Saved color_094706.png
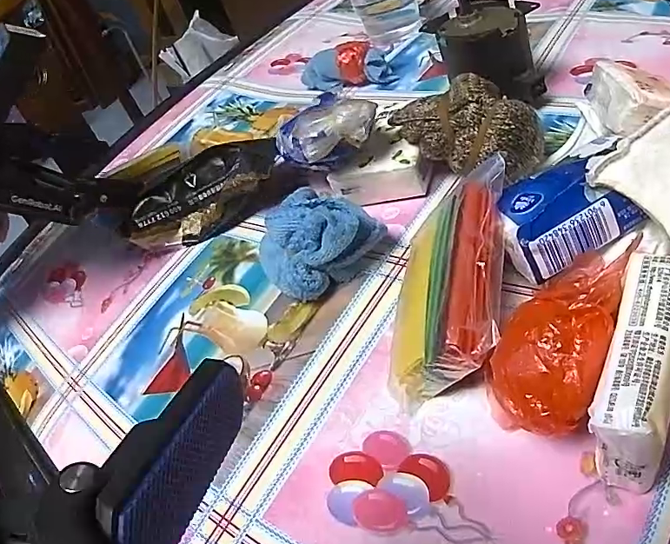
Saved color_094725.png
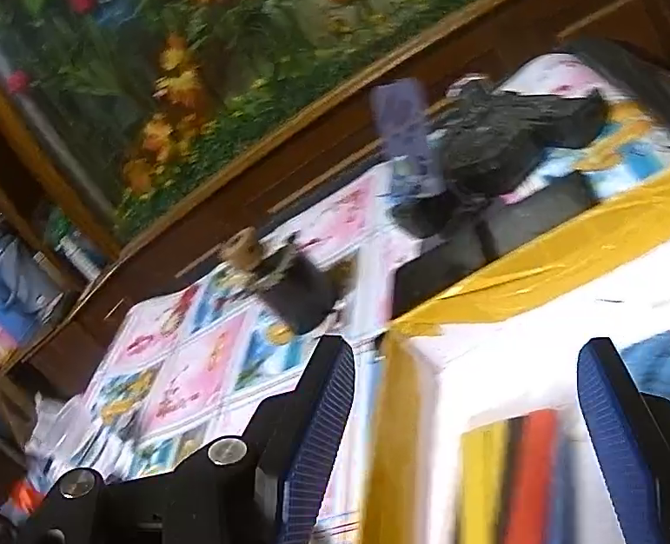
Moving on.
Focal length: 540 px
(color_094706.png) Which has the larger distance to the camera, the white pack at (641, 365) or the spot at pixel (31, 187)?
The more distant is the spot at pixel (31, 187).

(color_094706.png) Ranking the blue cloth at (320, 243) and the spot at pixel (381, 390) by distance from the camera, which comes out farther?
It's the blue cloth at (320, 243).

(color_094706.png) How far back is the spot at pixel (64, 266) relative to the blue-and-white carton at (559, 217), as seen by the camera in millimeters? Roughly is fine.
212 millimeters, approximately.

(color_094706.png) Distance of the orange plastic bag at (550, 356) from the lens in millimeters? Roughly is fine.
145 millimeters, roughly.

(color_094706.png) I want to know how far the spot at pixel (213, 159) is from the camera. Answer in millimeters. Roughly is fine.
It's roughly 335 millimeters from the lens.

